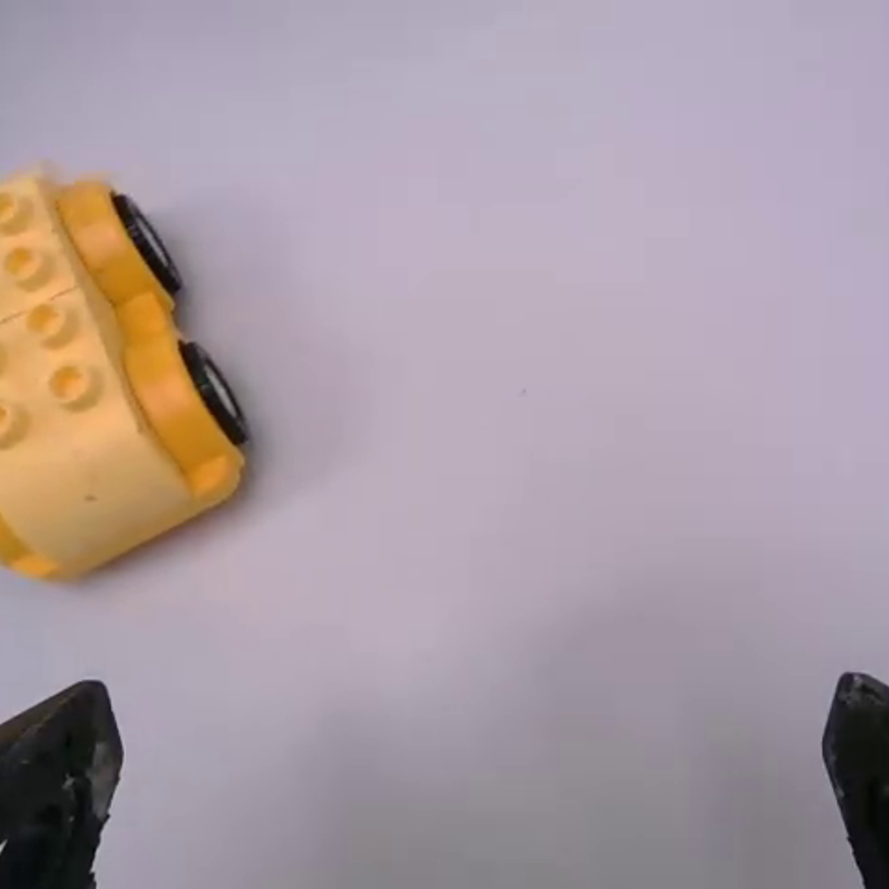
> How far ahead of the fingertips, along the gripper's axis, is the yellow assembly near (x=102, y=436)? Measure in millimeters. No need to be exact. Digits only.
60
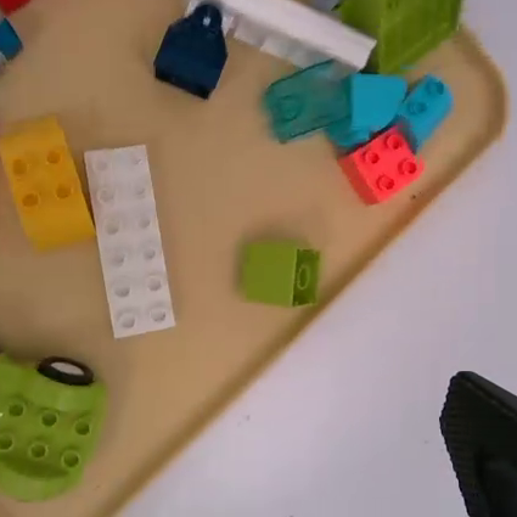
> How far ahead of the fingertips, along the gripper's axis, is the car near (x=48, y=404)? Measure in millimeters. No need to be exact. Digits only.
95
